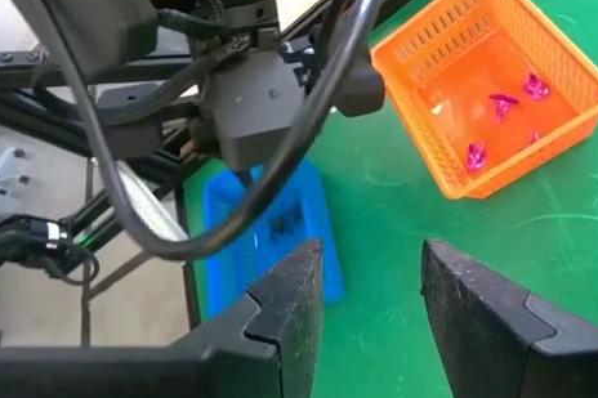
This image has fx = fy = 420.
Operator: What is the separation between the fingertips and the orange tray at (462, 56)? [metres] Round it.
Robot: 0.30
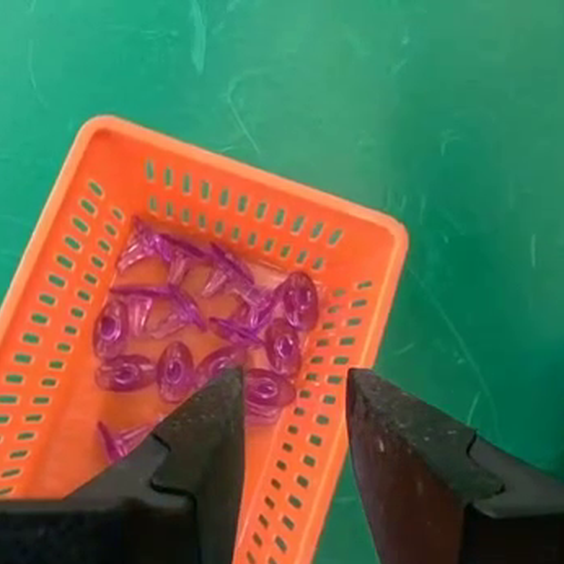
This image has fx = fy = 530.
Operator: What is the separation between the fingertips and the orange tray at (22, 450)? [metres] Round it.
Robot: 0.13
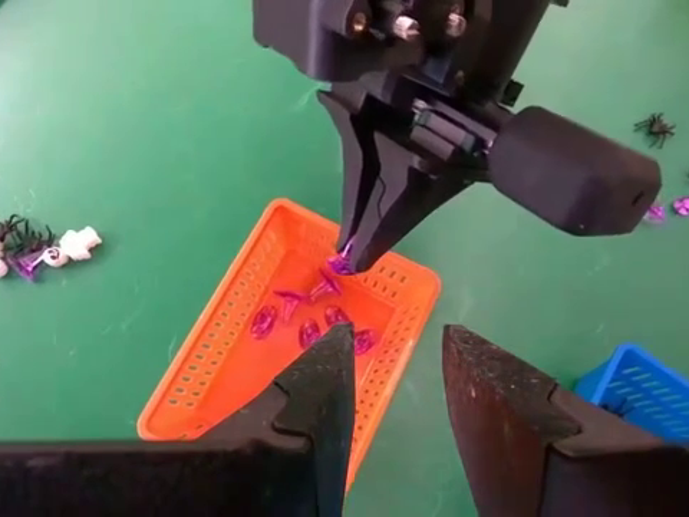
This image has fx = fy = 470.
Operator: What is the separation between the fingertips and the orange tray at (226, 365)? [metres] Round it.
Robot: 0.22
